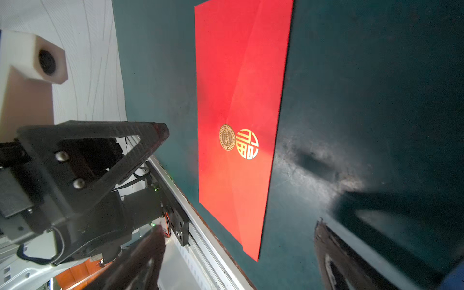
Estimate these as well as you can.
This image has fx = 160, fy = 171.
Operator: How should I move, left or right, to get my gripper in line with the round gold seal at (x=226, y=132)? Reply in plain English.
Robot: From the hand's current position, the round gold seal at (x=226, y=132) is to the left.
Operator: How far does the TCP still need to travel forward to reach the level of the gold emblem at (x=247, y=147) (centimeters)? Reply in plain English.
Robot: The along-axis distance from the fingertips to the gold emblem at (x=247, y=147) works out to 6.7 centimeters.
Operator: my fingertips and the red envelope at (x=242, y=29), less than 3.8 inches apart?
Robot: Nope
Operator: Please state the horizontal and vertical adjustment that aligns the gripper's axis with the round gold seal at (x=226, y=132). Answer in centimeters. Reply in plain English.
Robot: Aligning the claw with the round gold seal at (x=226, y=132) in the gripper's own frame takes 1.1 centimeters to the left and 2.3 centimeters up.
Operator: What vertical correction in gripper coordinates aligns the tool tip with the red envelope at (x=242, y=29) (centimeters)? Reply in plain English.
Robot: The up/down offset of the red envelope at (x=242, y=29) from the tool axis, in the end effector's frame, is 10.5 centimeters up.
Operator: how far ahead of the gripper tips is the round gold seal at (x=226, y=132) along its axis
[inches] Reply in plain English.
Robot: The gripper's remaining advance to be level with the round gold seal at (x=226, y=132) is 3.5 inches.
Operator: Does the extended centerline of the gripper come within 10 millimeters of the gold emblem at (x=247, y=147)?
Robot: Nope
